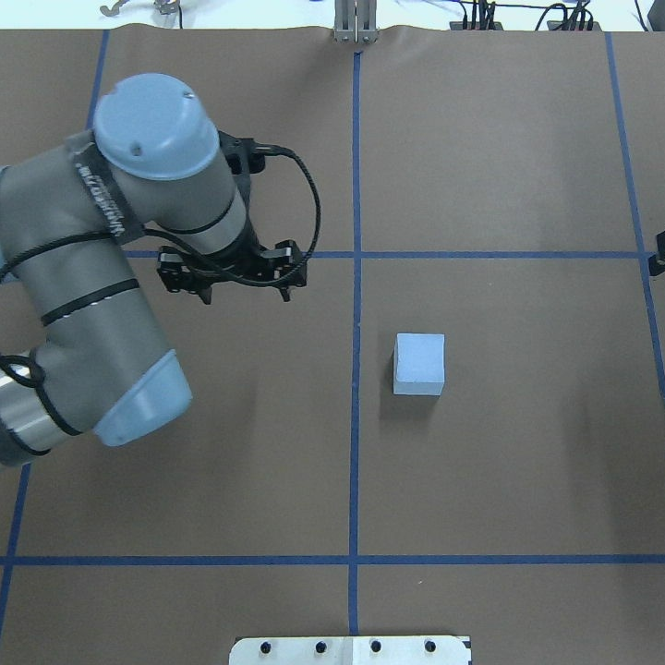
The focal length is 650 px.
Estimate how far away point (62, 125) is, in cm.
97.3
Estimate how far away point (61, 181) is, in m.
0.455
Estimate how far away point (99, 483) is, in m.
0.787
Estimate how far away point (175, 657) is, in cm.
71.8
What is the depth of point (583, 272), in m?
0.895
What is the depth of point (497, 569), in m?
0.757
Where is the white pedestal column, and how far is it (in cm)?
(243, 649), 70.9 cm
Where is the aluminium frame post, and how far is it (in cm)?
(355, 21), 99.1 cm
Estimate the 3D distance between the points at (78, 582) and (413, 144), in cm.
73.2
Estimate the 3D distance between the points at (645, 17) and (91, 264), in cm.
114.6
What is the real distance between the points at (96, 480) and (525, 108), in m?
0.800
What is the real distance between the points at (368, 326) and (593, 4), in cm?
79.9
